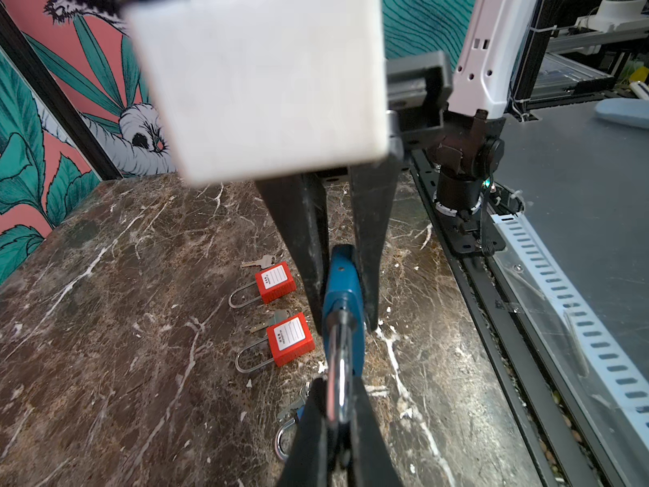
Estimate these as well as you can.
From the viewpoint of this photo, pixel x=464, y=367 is 27.9 cm away.
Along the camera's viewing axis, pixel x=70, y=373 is 34.7 cm out.
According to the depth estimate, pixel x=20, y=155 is 55.5 cm from the camera.
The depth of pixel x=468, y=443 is 23.8 cm.
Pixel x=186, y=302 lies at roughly 39.2 cm from the camera.
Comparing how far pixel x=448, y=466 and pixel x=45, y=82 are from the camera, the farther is pixel x=45, y=82.
